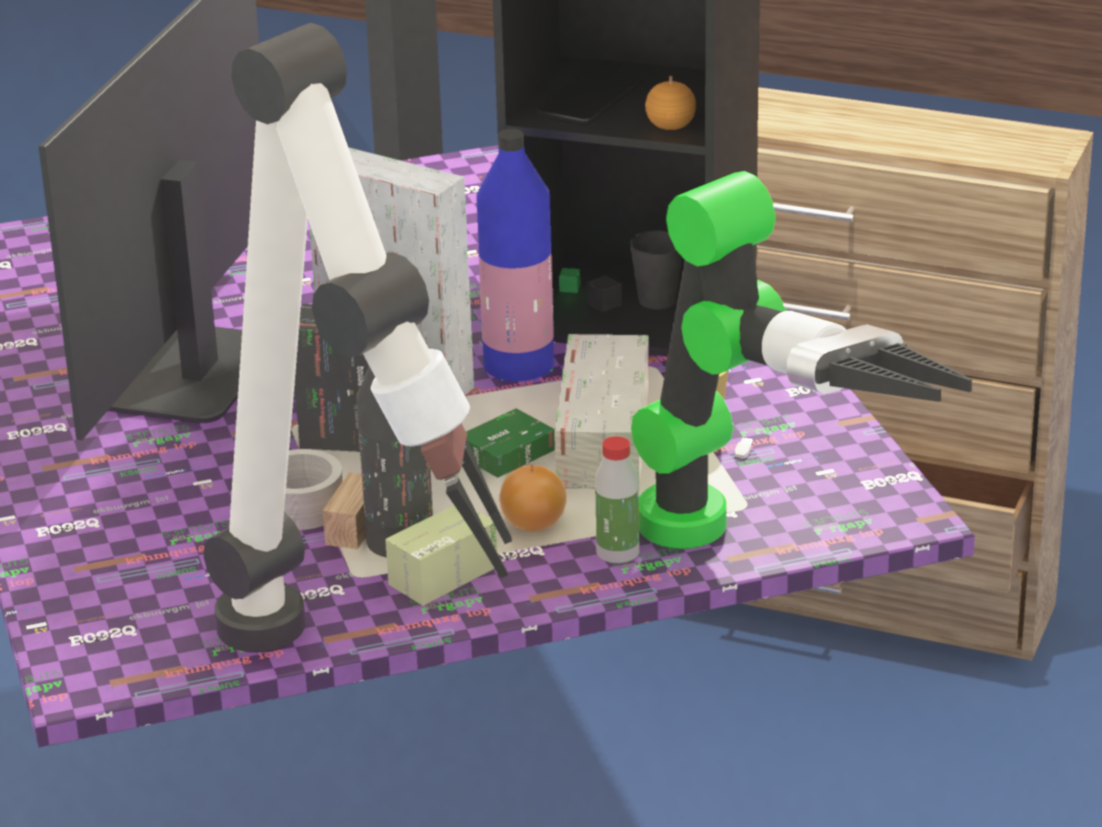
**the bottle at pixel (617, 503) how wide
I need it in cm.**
approximately 5 centimetres

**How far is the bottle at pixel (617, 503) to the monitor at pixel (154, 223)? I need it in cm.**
approximately 68 centimetres

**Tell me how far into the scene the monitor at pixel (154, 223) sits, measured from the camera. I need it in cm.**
approximately 328 centimetres

